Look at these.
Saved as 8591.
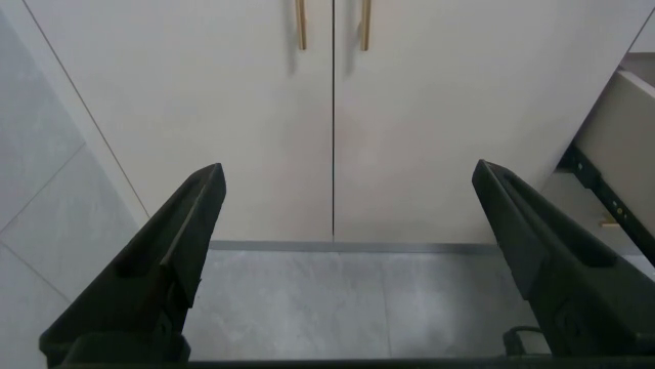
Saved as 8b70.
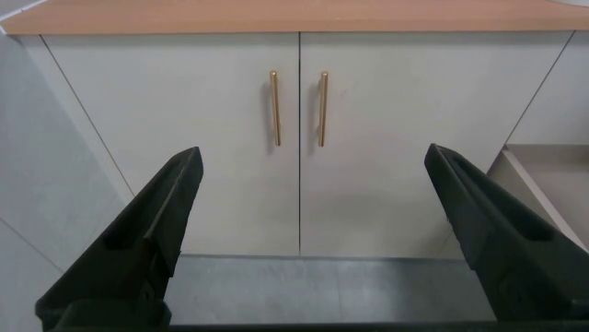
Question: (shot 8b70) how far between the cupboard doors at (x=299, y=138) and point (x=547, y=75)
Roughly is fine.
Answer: 45 centimeters.

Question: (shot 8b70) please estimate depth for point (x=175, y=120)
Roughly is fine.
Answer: 57 centimeters.

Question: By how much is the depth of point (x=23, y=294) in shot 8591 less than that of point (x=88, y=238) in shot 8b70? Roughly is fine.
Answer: 15 centimeters.

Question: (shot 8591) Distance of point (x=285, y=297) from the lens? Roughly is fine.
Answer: 79 centimeters.

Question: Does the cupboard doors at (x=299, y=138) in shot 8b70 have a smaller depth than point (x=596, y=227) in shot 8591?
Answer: Yes.

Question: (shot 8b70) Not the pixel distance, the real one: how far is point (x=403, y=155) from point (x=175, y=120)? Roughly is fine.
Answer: 46 centimeters.

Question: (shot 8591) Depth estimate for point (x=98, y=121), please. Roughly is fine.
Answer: 56 centimeters.

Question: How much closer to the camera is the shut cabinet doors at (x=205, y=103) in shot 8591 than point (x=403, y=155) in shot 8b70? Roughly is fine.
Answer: 9 centimeters.

